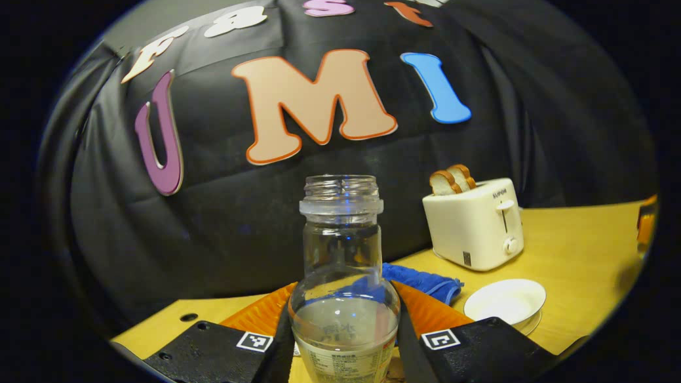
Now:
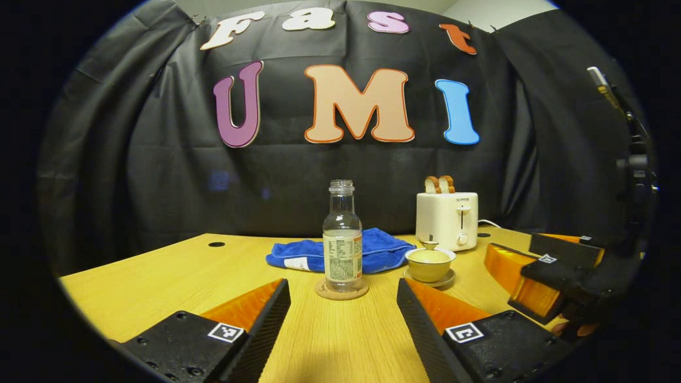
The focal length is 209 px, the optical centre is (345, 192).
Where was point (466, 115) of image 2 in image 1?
[448, 88]
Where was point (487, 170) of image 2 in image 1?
[491, 146]
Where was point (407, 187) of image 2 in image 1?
[406, 193]
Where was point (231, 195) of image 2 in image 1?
[186, 255]
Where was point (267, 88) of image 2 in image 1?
[189, 106]
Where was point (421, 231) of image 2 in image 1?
[443, 249]
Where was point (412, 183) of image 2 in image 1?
[412, 186]
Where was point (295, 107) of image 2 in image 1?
[228, 122]
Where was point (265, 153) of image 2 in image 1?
[205, 194]
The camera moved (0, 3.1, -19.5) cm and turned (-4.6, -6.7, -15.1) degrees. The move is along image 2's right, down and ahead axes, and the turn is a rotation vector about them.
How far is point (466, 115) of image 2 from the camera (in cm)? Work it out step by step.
In image 1: (448, 88)
Lens distortion: too large to triangulate
Depth ≈ 61.1 cm
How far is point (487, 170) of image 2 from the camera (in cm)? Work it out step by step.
In image 1: (491, 146)
Lens distortion: too large to triangulate
Depth ≈ 60.1 cm
